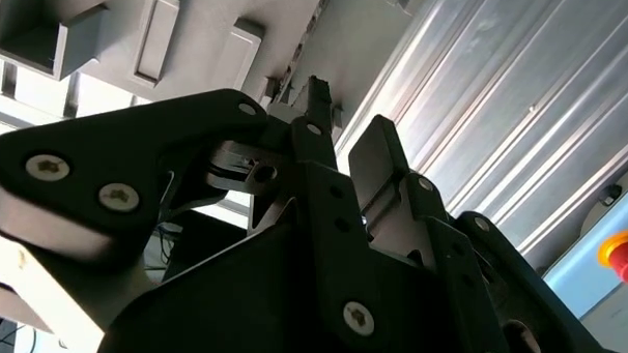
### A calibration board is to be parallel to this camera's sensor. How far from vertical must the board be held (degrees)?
54

